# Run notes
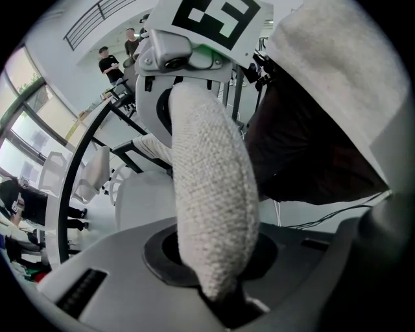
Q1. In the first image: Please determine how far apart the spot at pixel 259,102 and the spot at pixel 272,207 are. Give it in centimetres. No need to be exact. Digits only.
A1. 115

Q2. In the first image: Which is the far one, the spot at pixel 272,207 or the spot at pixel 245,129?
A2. spot at pixel 245,129

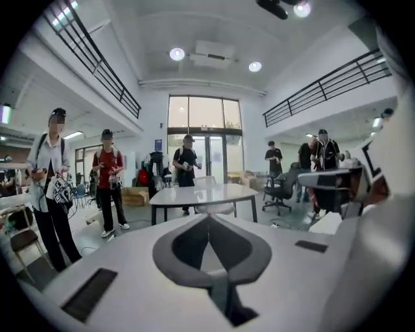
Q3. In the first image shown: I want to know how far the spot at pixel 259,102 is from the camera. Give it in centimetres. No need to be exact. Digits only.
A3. 97

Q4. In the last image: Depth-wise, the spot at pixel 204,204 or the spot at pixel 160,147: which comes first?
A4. spot at pixel 204,204

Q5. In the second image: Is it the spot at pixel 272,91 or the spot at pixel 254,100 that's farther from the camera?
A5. spot at pixel 254,100

